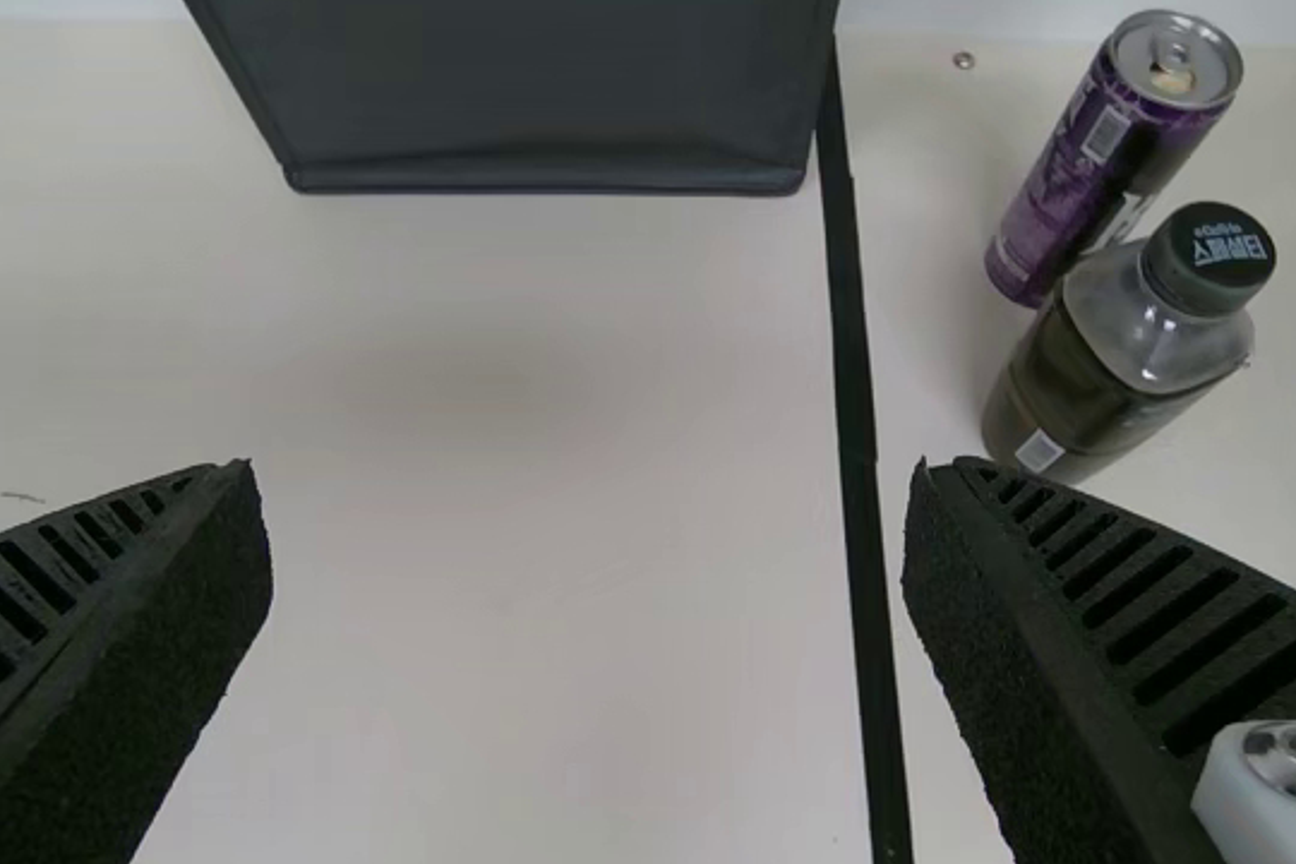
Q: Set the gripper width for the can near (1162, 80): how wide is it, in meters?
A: 0.056 m
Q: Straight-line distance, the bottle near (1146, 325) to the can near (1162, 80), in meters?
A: 0.113 m
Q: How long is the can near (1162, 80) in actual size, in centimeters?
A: 15.6 cm
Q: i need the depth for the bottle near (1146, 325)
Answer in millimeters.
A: 345 mm
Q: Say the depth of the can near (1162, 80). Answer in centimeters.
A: 38.0 cm
